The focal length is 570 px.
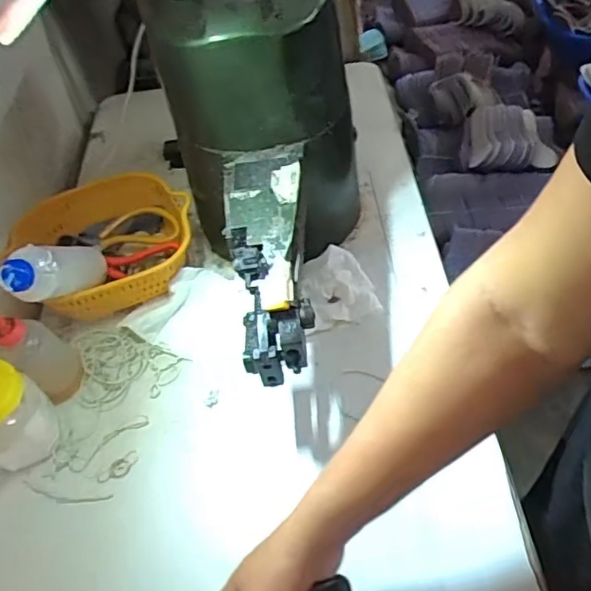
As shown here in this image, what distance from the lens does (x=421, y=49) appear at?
203.1 centimetres

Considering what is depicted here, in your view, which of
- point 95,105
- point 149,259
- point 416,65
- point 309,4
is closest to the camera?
point 309,4

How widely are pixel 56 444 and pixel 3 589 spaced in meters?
0.14

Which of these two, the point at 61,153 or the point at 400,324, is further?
the point at 61,153

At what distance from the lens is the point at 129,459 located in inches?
24.47

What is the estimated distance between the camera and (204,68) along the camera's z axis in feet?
1.85

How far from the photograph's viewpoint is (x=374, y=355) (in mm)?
660

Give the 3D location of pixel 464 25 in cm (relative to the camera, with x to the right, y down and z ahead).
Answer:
(59.6, -95.0, 192.3)

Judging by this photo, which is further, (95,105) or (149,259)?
(95,105)

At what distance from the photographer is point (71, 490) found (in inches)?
23.97

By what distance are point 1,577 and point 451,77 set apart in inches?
61.99

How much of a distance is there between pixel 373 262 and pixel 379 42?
3.121ft

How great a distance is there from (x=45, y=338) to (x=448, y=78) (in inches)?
54.70

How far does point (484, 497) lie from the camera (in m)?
0.53

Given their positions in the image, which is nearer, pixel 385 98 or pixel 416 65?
pixel 385 98

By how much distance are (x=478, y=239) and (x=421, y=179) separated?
11.16 inches

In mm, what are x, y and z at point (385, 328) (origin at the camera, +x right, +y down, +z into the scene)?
(109, 39, 678)

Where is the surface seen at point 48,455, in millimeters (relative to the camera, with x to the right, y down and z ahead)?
(-262, 170, 637)

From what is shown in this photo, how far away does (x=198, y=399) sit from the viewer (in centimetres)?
65.2

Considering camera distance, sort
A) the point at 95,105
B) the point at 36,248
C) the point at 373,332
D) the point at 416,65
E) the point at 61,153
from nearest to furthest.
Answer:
the point at 36,248 → the point at 373,332 → the point at 61,153 → the point at 95,105 → the point at 416,65

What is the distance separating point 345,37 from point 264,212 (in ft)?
1.99

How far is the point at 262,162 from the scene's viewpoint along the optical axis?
0.61 meters

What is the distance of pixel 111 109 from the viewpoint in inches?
41.77
